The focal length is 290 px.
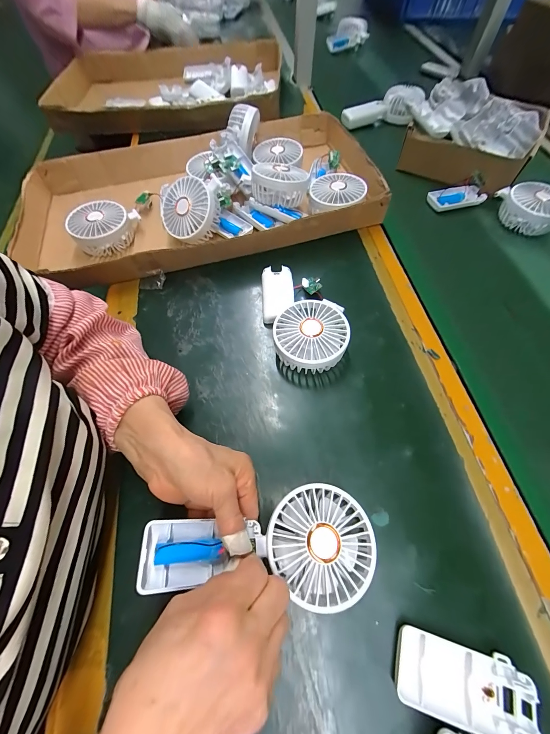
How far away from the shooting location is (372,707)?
21.7cm

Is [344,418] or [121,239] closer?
[344,418]

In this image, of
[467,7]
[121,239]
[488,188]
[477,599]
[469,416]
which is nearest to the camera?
[477,599]

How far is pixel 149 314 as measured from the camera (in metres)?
0.40

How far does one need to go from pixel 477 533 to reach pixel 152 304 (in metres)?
0.46

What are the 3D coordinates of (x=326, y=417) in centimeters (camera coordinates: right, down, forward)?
(5.7, 5.6, 31.9)

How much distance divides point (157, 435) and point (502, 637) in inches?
12.76

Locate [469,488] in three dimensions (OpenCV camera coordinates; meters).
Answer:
(0.192, 0.120, 0.283)

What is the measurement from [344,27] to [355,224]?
89.8 centimetres

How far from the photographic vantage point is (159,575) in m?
0.21

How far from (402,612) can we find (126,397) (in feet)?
0.97

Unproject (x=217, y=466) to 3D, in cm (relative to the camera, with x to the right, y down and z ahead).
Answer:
(-4.5, 7.8, 22.6)

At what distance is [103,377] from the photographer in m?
0.26

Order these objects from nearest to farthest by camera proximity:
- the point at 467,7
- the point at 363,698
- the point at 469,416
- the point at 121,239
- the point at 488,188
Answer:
the point at 363,698, the point at 469,416, the point at 121,239, the point at 488,188, the point at 467,7

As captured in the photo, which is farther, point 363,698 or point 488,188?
point 488,188

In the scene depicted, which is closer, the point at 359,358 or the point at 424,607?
the point at 424,607

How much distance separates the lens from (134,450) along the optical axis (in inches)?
9.42

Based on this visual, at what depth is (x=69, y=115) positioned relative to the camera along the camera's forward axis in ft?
2.07

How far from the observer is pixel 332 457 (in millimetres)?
299

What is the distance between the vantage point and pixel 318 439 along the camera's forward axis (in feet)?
1.01

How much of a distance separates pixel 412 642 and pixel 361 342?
28.4cm

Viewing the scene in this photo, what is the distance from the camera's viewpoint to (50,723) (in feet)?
0.73

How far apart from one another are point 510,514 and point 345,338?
229 mm
